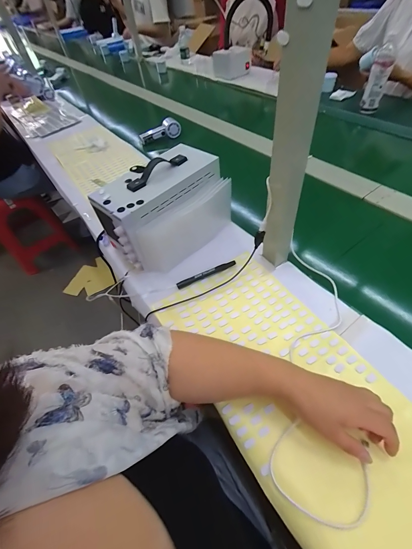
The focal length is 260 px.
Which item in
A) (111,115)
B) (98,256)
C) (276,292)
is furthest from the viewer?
(111,115)

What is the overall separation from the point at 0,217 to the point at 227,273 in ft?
5.012

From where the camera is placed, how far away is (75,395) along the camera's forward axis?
23.2 cm

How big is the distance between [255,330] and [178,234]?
24.9 centimetres

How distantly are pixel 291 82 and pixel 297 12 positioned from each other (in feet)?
0.213

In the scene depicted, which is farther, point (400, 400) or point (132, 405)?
point (400, 400)

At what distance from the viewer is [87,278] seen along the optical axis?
66.75 inches

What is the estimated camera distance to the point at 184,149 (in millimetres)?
608

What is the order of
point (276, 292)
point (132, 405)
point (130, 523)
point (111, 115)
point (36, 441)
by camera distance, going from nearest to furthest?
point (36, 441) < point (130, 523) < point (132, 405) < point (276, 292) < point (111, 115)

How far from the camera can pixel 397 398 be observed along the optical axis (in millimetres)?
379

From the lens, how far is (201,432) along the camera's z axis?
1.626ft

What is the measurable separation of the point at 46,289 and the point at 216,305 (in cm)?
165.2

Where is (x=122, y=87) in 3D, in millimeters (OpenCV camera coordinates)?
(-489, -1086, 1535)

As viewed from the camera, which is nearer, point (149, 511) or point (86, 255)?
point (149, 511)

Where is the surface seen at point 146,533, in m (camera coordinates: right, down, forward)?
(-0.049, 0.215, 0.219)

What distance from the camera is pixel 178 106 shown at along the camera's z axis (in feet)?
3.971

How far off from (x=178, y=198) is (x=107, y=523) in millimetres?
495

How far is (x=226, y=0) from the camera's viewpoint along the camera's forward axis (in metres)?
1.874

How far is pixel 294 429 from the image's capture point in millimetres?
366

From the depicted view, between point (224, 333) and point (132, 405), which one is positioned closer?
point (132, 405)

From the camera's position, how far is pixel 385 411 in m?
0.336

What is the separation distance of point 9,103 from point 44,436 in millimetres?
1844

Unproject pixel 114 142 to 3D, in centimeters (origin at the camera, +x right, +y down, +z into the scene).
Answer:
(-34.7, -49.9, 100.0)
